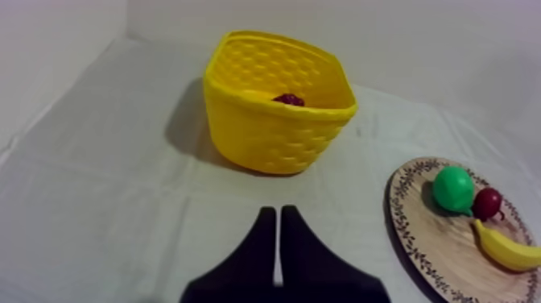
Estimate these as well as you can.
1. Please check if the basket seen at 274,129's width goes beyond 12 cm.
yes
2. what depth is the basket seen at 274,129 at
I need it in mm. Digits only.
348
